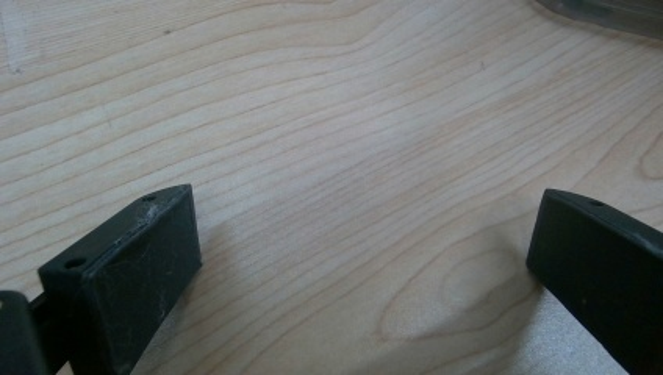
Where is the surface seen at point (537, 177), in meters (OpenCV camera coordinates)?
(0.066, -0.003, 0.109)

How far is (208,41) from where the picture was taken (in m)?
0.13

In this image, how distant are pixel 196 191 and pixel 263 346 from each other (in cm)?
5.0

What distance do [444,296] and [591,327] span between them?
0.03 m

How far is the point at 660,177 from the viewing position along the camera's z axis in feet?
0.36

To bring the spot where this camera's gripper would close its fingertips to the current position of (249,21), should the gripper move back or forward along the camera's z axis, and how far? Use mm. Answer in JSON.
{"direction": "forward", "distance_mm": 24}

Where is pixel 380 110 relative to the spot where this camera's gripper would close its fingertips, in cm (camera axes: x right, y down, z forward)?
(0.8, -3.5, 0.6)

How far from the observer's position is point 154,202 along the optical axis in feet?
0.25

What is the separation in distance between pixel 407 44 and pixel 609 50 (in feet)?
0.26

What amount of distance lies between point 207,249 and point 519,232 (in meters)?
0.09

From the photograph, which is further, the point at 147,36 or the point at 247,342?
the point at 147,36

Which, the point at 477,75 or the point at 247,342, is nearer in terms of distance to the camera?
the point at 247,342

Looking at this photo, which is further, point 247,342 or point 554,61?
point 554,61

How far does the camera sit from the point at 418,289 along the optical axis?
0.09m

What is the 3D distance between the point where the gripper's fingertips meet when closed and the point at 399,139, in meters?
0.03

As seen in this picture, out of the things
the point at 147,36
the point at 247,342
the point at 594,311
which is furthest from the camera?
the point at 147,36

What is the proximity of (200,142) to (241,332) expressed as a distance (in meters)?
0.06

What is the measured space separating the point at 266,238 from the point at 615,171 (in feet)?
0.37

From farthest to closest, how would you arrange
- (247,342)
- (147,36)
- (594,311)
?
(147,36)
(247,342)
(594,311)

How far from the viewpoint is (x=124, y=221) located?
0.07 metres

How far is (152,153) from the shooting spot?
4.37 inches

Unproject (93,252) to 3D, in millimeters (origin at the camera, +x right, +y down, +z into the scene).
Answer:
(-41, 11, 58)

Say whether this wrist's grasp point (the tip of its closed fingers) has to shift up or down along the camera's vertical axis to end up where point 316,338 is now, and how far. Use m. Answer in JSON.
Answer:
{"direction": "down", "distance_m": 0.032}

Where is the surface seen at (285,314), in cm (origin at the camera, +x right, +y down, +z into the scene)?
(-1.2, 3.4, 9.1)

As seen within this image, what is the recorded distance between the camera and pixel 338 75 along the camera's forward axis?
126 millimetres

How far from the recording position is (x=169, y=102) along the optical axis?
4.71 inches

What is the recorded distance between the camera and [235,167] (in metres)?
0.11
